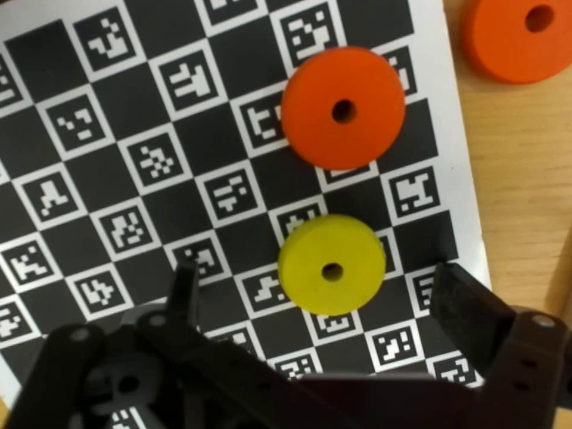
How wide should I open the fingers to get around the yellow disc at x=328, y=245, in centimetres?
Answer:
about 3.7 centimetres
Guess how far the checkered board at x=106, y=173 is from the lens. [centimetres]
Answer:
about 15.0 centimetres
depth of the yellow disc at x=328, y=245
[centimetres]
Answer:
about 14.8 centimetres
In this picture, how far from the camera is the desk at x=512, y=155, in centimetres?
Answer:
about 15.2 centimetres
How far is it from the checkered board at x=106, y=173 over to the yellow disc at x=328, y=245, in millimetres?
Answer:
about 79 millimetres
